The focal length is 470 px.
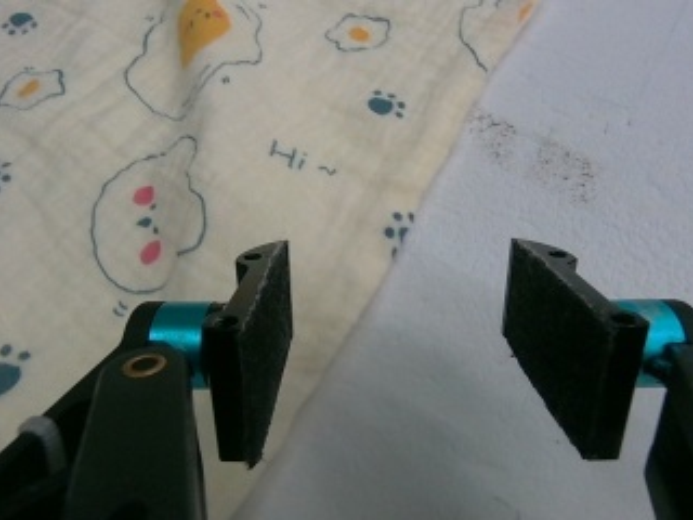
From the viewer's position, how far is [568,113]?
0.17m

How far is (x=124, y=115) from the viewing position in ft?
0.60

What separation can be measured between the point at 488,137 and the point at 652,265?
6.8 centimetres

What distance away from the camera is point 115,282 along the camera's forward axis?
0.14 metres

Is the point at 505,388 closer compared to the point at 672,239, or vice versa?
the point at 505,388

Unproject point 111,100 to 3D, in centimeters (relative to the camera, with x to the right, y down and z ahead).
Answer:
(-9.5, -6.4, 19.0)

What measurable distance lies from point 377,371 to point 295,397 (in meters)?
0.02

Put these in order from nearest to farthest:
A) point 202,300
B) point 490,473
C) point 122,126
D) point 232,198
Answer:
1. point 490,473
2. point 202,300
3. point 232,198
4. point 122,126

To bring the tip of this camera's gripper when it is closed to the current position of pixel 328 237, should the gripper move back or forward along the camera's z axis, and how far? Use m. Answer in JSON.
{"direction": "forward", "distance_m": 0.037}

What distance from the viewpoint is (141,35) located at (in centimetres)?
21.4

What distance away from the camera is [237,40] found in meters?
0.21

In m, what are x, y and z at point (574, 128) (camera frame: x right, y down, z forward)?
(0.084, -0.048, 0.171)

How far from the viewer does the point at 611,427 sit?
2.63 inches

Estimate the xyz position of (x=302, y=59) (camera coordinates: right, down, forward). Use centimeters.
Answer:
(-1.9, -8.5, 19.9)

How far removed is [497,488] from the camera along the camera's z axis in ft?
0.36

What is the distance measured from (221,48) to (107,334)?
13.5 centimetres

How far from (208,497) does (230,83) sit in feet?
0.50

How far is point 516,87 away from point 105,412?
7.17 inches

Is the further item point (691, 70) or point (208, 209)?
point (691, 70)

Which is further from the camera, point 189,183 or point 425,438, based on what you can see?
point 189,183

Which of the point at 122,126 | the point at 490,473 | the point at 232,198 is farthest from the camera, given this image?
the point at 122,126

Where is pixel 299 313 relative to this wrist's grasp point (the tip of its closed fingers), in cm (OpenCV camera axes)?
(-2.3, 0.9, 2.3)

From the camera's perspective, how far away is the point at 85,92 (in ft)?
0.64

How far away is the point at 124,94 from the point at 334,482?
0.554 ft

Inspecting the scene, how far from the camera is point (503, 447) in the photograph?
11.4cm

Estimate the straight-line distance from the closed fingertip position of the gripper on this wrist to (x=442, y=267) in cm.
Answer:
3.5

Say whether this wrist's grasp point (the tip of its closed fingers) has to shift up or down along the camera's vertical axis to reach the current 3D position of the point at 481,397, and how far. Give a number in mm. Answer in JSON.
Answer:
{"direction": "down", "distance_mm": 29}
